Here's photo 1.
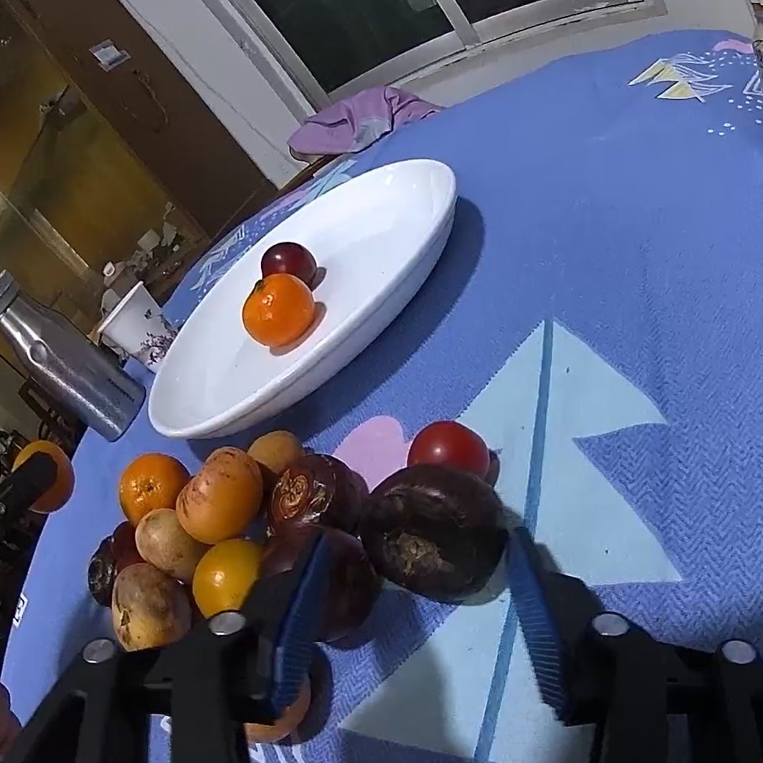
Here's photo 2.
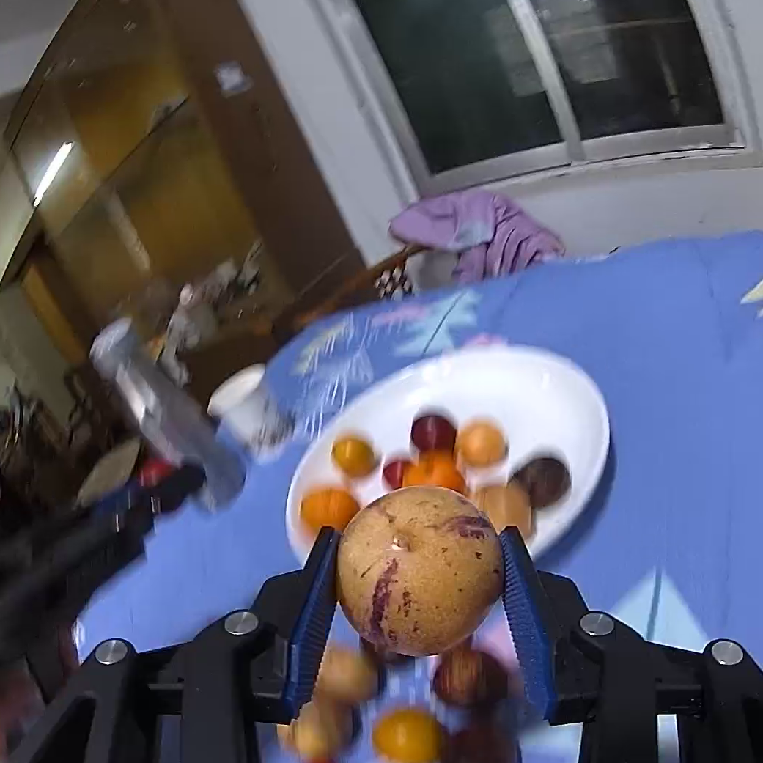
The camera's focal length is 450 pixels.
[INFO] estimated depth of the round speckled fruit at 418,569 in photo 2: 10 cm
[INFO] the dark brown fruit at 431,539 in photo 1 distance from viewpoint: 12 cm
